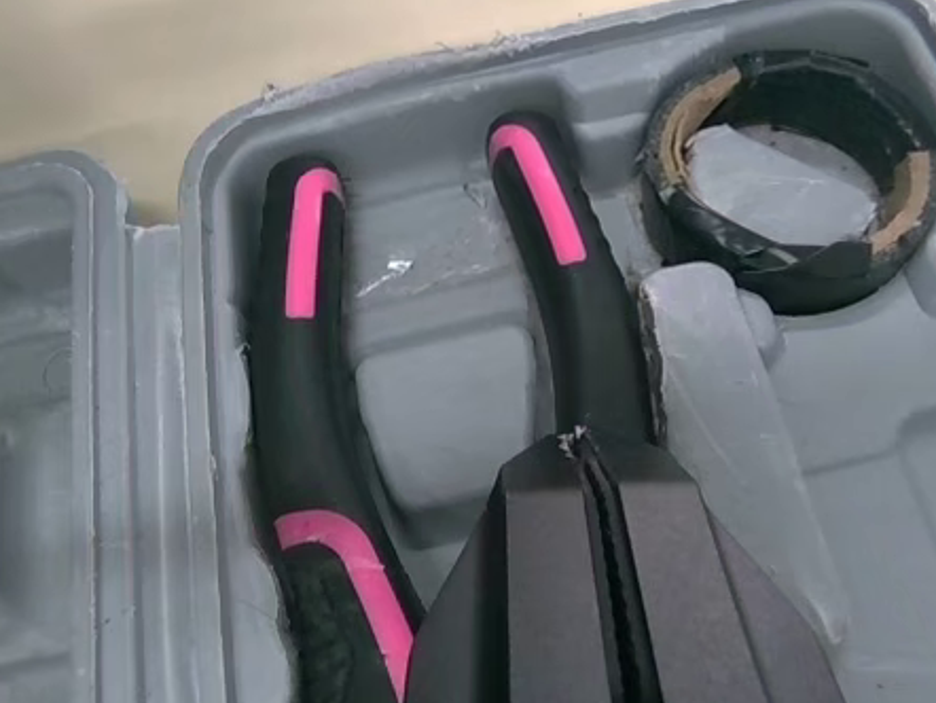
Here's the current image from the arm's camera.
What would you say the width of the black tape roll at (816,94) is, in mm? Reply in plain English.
A grasp on the black tape roll at (816,94) requires a jaw opening of about 43 millimeters.

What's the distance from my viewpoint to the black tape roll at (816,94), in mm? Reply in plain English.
Measured from the camera, the black tape roll at (816,94) is 129 millimeters away.

